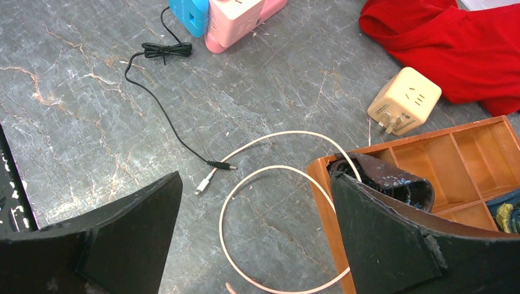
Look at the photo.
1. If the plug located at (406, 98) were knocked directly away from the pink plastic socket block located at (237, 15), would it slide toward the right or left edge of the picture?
right
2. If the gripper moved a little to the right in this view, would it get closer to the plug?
yes
